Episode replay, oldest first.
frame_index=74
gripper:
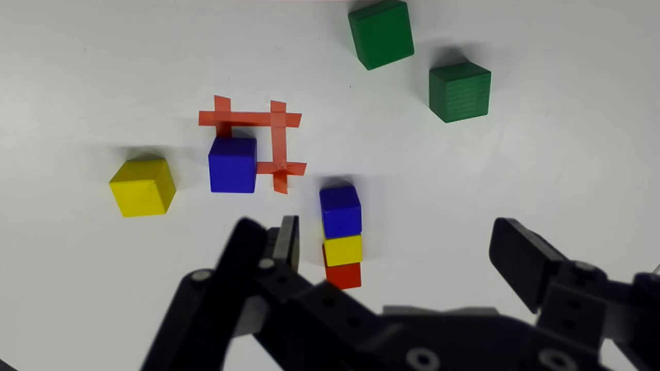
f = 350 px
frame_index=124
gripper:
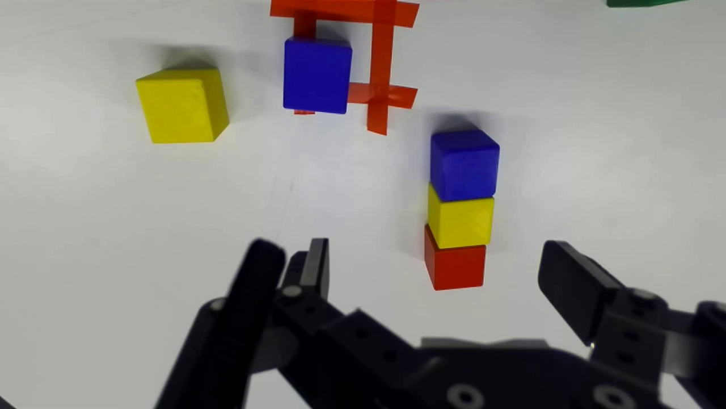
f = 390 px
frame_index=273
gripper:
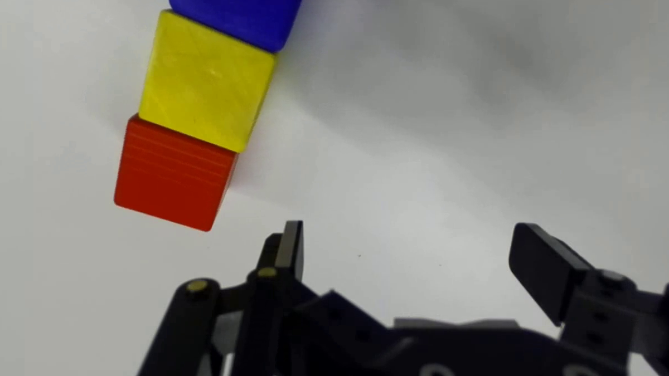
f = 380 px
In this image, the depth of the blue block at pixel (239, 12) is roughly 15.5cm.
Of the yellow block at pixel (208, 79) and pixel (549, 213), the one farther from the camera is pixel (549, 213).
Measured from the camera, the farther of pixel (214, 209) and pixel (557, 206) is pixel (557, 206).
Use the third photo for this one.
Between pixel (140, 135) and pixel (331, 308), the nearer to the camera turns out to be pixel (331, 308).
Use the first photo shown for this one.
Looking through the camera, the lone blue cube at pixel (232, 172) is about 39.7cm away.
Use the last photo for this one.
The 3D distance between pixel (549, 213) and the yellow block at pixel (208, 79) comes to 24.0cm.
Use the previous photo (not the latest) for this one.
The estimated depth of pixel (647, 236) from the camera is 43.7cm.
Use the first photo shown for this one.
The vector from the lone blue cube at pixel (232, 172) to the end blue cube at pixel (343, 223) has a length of 15.4cm.
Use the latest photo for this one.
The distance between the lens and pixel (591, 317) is 9.0cm.
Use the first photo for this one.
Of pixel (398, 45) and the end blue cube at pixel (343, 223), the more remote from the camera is the end blue cube at pixel (343, 223).
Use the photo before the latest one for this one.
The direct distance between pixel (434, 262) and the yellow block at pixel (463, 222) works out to 4.9cm.
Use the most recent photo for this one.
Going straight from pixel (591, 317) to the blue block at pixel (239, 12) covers 15.7cm.
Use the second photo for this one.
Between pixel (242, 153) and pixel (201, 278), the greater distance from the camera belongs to pixel (201, 278).
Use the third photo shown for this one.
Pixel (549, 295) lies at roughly 13.3cm from the camera.
